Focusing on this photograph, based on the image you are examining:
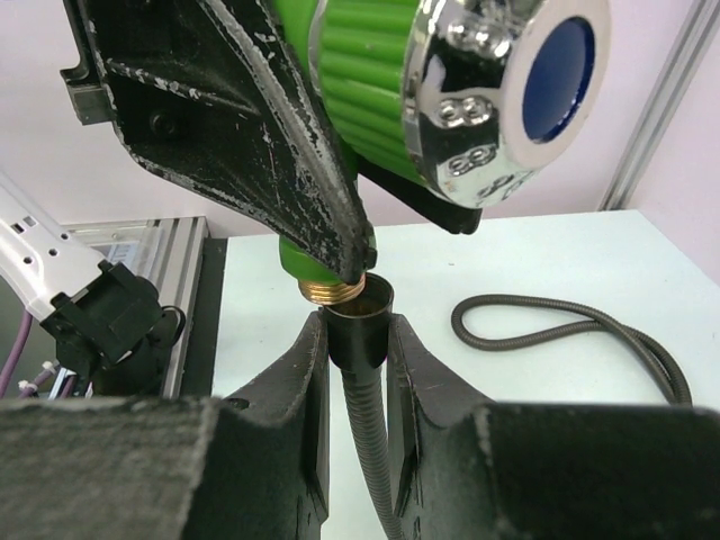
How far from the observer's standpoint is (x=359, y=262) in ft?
0.281

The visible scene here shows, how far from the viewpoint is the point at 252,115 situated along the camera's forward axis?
0.279ft

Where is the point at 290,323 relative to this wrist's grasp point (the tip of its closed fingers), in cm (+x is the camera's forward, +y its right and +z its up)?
(40.1, -9.2, -4.6)

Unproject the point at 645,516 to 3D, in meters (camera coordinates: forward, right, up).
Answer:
(0.030, 0.019, -0.017)

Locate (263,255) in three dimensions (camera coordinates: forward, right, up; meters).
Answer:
(0.648, -0.149, 0.025)

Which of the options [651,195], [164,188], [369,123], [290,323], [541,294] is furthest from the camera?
[651,195]

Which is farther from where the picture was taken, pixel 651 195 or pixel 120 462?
pixel 651 195

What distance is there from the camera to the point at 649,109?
689 mm

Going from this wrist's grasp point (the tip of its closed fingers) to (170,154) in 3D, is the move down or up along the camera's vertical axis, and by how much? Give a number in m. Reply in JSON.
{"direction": "up", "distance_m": 0.048}

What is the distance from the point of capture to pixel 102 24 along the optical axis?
0.102 m

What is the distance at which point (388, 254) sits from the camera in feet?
2.151

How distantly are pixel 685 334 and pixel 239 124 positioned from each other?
2.120 feet

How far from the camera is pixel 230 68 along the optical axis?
0.086 metres

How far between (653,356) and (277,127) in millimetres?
576

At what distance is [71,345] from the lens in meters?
0.378

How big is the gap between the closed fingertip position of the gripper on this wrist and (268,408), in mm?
78

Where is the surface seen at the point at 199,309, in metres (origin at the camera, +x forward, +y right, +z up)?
(0.570, -0.214, -0.048)

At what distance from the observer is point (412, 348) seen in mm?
110

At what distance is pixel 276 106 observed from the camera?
0.077 metres

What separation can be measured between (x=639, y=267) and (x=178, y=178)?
2.329ft

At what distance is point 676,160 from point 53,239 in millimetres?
823

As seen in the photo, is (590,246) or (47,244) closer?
(47,244)

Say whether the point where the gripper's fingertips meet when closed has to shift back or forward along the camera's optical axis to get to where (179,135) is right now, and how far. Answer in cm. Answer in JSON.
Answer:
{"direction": "back", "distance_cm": 3.1}

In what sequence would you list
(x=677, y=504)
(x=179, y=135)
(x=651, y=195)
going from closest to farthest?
(x=677, y=504), (x=179, y=135), (x=651, y=195)

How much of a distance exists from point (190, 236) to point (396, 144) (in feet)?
2.202

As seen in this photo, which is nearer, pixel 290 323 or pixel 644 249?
pixel 290 323

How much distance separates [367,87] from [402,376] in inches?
2.28
